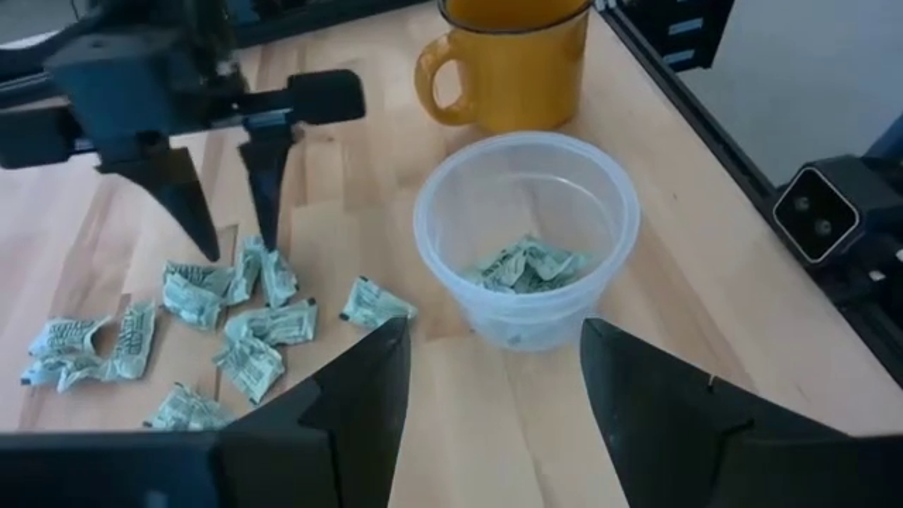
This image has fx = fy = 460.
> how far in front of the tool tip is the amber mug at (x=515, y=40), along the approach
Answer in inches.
9.1 in
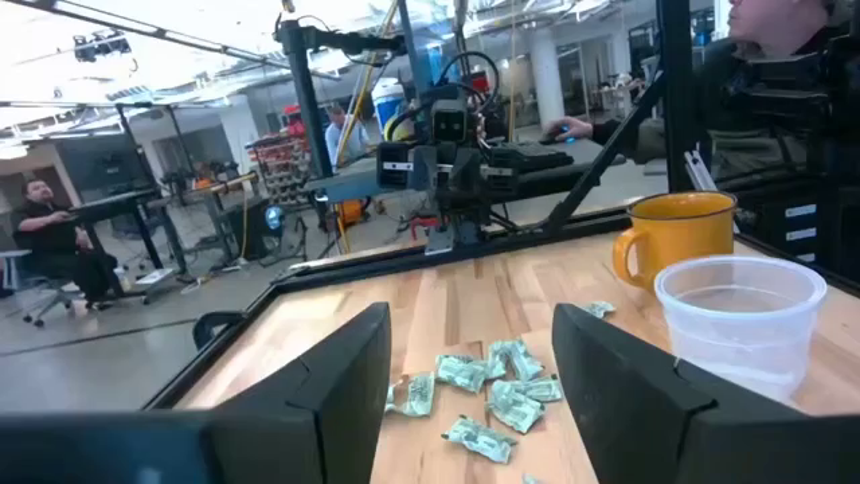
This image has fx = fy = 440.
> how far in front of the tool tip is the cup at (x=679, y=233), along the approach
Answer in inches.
10.5 in
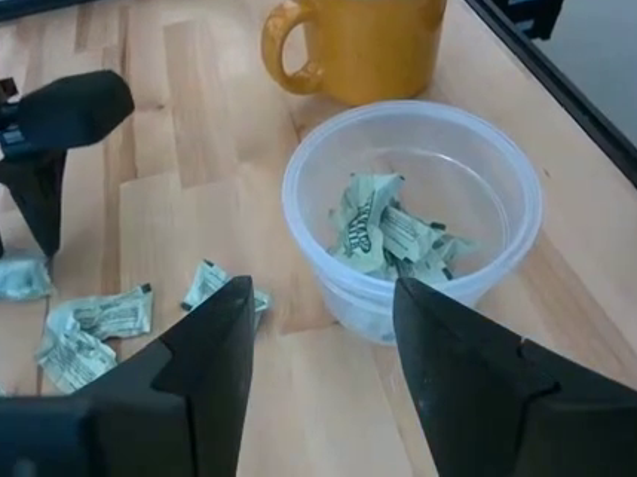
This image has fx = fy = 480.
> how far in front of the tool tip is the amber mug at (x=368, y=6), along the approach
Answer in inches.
8.7 in
